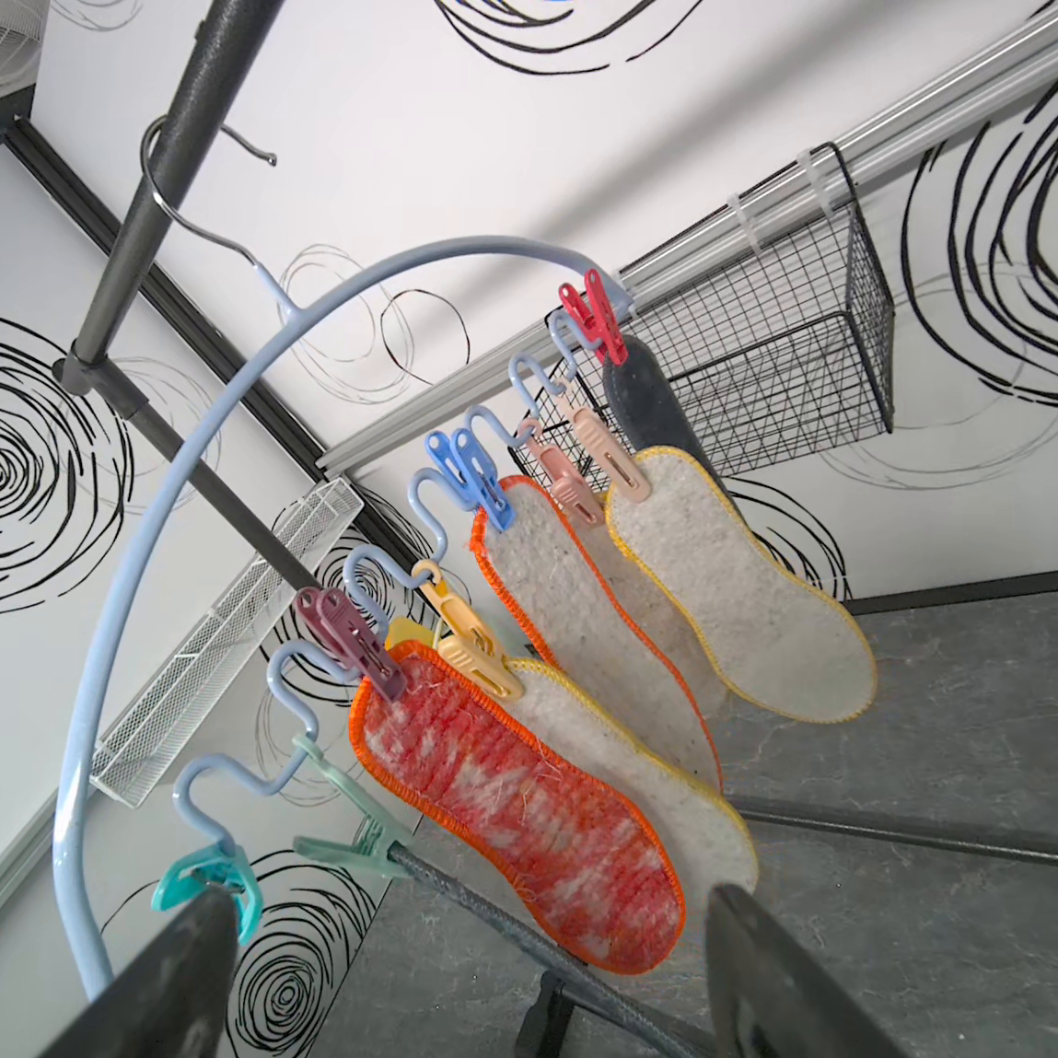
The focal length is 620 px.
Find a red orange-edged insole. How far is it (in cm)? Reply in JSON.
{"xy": [567, 838], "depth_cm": 26.3}
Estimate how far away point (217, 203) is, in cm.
71.5
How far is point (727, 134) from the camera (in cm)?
46.6
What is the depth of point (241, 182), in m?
0.680
